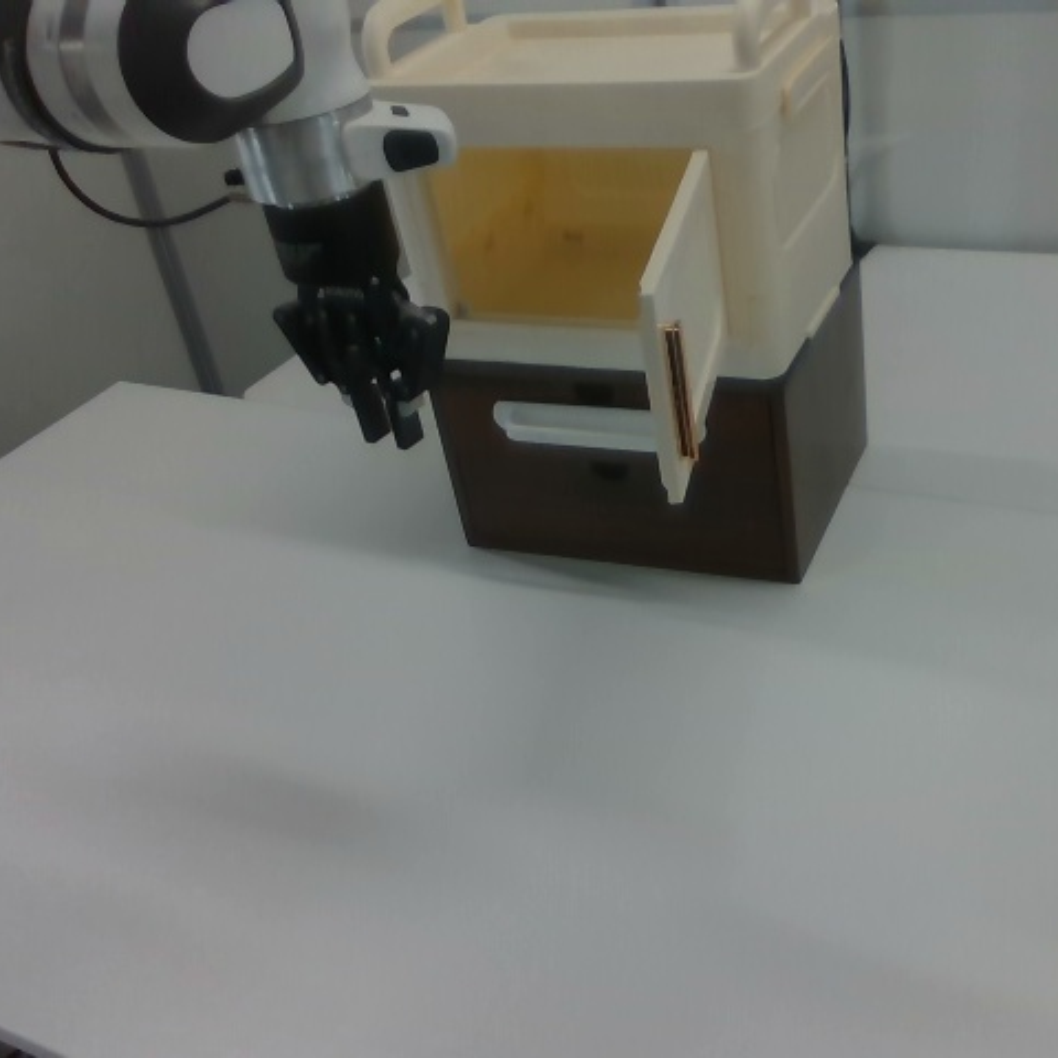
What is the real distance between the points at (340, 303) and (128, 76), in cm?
21.8
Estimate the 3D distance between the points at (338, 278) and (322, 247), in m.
0.021
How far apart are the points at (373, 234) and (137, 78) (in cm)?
18.3
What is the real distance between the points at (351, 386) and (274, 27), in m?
0.256
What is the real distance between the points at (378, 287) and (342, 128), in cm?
10.1
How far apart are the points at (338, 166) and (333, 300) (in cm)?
10.3
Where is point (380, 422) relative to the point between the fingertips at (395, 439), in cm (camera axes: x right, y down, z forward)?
-1.2, -1.3, 0.6
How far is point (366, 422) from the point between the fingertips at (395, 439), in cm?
2.3
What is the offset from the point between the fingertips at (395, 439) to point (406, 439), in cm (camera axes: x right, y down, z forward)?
1.1, 0.1, -2.0
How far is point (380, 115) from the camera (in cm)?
80.0
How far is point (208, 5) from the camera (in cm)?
67.7
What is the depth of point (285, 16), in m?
0.720
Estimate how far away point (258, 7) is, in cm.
70.2
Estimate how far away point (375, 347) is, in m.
0.864
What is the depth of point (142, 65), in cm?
67.0
